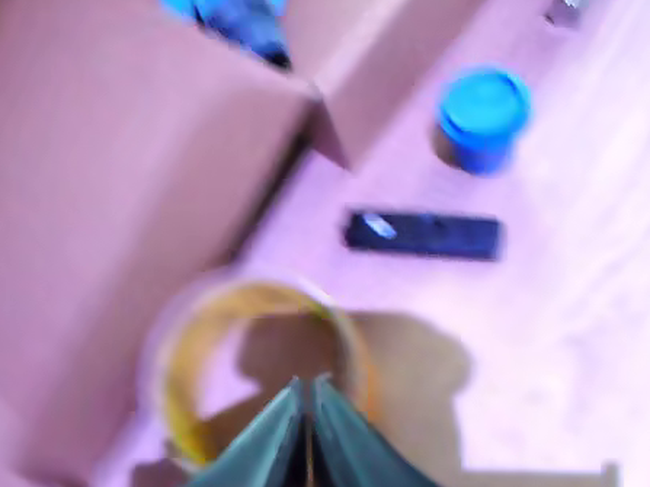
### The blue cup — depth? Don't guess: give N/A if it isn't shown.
0.271 metres

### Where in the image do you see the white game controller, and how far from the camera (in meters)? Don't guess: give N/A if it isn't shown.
N/A

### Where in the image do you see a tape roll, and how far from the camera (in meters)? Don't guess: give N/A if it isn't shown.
x=258, y=374, 0.295 metres

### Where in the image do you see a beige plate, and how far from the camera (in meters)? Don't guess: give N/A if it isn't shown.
N/A

